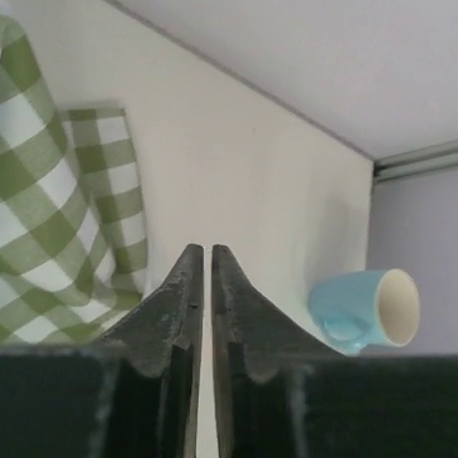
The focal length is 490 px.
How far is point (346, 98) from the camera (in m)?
0.599
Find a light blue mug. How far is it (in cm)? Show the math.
Location: (371, 306)
Edges: (314, 320), (418, 302)
Apparent size = sqrt((418 - 314)^2 + (320 - 302)^2) = 106 px
Real size: about 11.8 cm
Depth = focal length * real size / apparent size = 490 * 11.8 / 106 = 54.5 cm
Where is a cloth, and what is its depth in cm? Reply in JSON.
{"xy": [10, 233], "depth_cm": 33.0}
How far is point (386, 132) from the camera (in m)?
0.662
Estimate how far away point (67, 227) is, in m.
0.345
